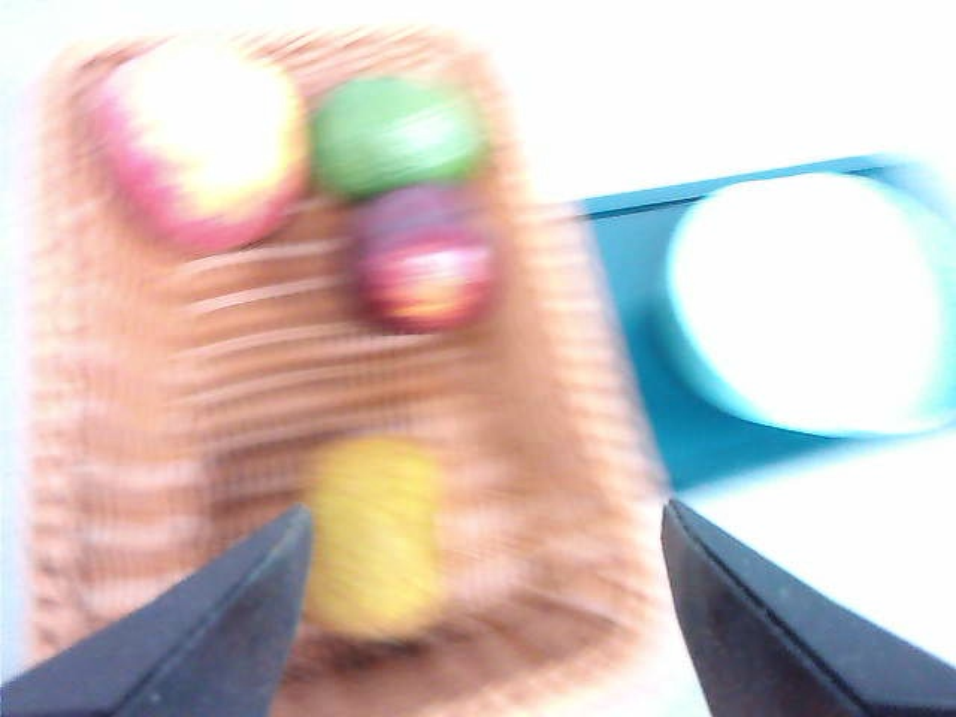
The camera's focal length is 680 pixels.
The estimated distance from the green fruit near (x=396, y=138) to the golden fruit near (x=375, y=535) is 15.8 cm.
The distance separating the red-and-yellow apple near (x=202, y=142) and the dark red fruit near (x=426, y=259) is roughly 9.1 cm.
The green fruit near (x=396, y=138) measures 4.7 cm across.
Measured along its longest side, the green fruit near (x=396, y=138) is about 7.0 cm.
